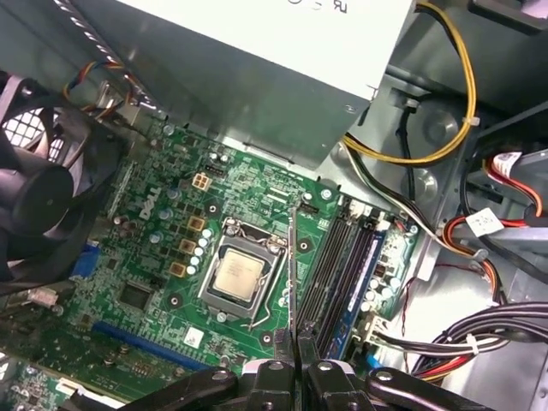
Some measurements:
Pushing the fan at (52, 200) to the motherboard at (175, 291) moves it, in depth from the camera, farther
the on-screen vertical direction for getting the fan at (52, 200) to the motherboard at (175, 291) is down
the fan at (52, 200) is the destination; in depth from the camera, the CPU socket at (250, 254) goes closer
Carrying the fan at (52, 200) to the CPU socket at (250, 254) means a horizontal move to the right in the frame.
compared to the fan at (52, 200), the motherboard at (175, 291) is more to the right in this shot.
